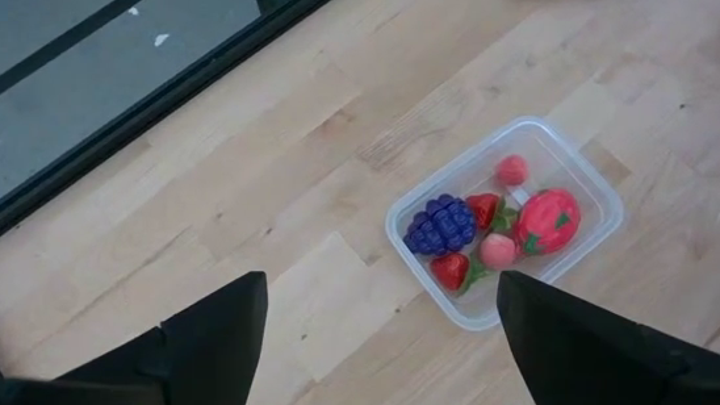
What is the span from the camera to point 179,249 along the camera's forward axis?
39.2 centimetres

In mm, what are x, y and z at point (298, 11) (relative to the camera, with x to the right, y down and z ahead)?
(-66, -205, 462)

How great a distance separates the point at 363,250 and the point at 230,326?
313 millimetres

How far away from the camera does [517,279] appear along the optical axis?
10.0cm

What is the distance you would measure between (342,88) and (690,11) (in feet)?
1.26

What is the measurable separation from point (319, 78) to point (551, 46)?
9.72 inches

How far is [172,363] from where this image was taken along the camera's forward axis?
0.06 meters

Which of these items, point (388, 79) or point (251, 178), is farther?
point (388, 79)

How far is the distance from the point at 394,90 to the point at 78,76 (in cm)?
146.0

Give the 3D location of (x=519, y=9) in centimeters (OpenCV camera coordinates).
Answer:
(17.3, -21.0, 47.4)

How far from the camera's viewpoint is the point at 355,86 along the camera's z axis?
0.45 metres

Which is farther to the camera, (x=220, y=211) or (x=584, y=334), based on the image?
(x=220, y=211)

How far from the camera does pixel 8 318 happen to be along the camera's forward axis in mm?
373

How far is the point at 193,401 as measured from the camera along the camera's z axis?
6.5cm

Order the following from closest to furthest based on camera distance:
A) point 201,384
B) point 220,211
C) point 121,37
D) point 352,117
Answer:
1. point 201,384
2. point 220,211
3. point 352,117
4. point 121,37

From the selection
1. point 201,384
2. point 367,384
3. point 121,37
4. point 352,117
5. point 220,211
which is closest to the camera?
point 201,384

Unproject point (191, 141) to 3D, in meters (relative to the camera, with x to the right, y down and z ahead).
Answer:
(-0.171, -0.062, 0.427)

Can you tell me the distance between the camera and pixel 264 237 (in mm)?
395

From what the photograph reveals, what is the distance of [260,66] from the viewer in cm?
45.3

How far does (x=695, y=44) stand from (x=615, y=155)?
0.538 feet

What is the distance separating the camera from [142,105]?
421 mm

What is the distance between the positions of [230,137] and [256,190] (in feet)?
0.21

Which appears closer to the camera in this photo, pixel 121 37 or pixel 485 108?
pixel 485 108
